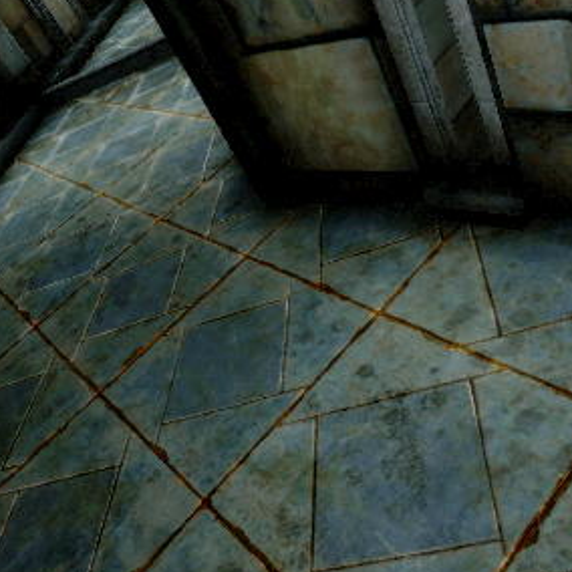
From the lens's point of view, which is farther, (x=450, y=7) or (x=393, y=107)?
(x=393, y=107)

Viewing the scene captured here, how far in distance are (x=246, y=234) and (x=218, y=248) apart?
0.17 metres

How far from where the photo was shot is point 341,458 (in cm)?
209

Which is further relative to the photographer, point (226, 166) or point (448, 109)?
point (226, 166)

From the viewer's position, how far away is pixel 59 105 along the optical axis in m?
6.93

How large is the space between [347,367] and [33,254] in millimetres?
2823

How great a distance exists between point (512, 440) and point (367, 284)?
37.8 inches

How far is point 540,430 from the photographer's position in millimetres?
1847

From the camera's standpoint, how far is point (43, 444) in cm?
286

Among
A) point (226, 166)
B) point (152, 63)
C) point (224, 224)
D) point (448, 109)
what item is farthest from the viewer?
point (152, 63)

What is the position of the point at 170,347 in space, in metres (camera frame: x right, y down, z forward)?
(-0.52, 0.28, 2.95)

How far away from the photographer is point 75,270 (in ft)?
12.9

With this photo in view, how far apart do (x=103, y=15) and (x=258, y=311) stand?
24.5 ft

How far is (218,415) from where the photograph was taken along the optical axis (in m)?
2.49

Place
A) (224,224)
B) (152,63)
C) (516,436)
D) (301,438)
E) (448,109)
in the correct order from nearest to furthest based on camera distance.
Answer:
(516,436), (301,438), (448,109), (224,224), (152,63)

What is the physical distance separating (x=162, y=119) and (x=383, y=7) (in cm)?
330

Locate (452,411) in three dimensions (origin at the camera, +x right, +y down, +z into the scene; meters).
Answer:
(0.53, 0.40, 2.03)

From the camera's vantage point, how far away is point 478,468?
185 cm

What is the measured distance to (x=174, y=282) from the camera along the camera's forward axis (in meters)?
3.33

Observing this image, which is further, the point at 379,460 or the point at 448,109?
the point at 448,109

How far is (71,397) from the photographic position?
3.01 metres

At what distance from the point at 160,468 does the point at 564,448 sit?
4.68ft

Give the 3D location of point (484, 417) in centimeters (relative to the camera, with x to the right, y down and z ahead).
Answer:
(61, 41, 196)
